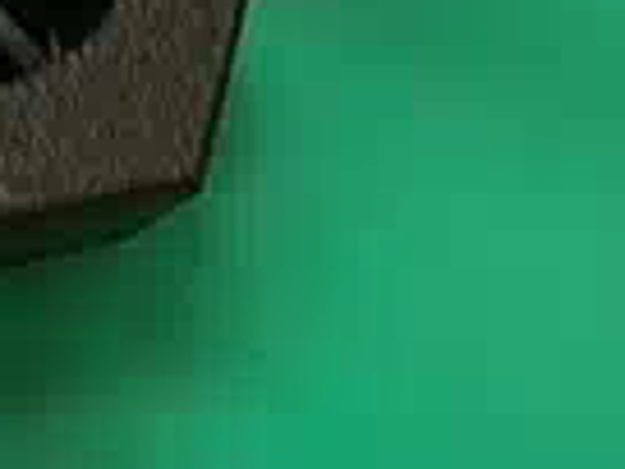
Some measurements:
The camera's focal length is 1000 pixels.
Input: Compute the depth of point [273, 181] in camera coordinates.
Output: about 24.6 centimeters
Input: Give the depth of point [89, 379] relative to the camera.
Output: about 22.5 centimeters
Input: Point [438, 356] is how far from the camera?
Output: about 25.3 centimeters
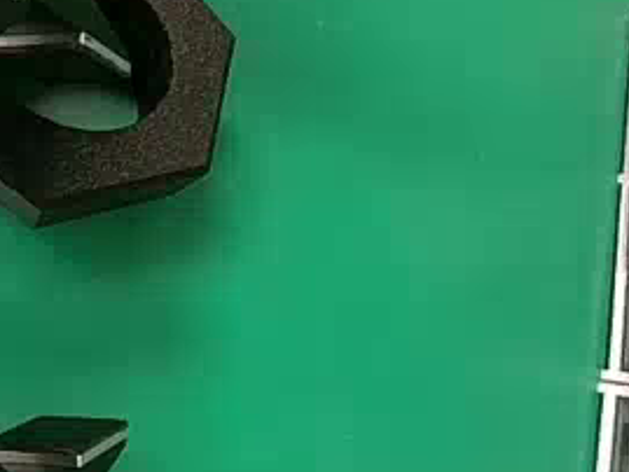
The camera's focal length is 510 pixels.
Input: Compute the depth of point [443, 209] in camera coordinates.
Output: about 31.8 centimeters
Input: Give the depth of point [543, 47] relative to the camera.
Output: about 37.2 centimeters
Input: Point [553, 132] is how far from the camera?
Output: about 37.0 centimeters
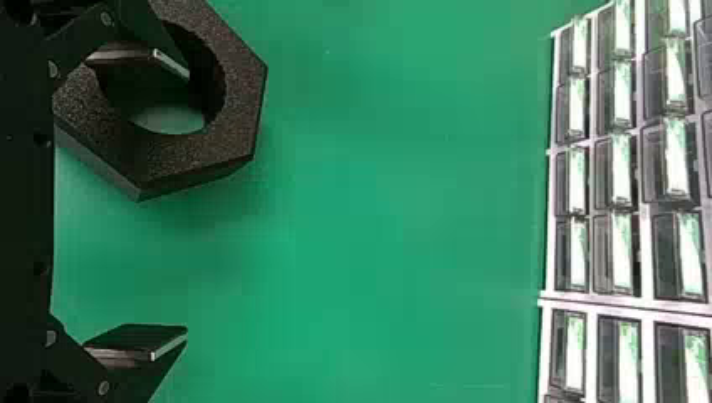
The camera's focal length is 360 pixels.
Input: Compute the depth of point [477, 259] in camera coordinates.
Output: about 35.1 centimeters
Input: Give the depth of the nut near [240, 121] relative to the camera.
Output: about 21.2 centimeters
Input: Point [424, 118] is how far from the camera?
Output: about 33.9 centimeters
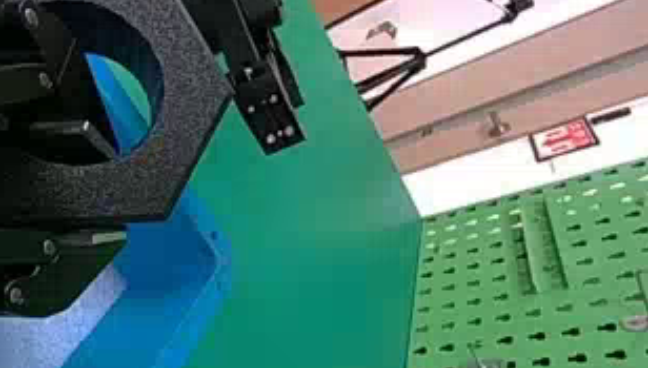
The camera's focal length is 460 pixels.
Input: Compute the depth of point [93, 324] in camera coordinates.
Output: about 31.4 centimeters
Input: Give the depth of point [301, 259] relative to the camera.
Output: about 61.3 centimeters
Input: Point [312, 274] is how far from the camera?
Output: about 62.2 centimeters
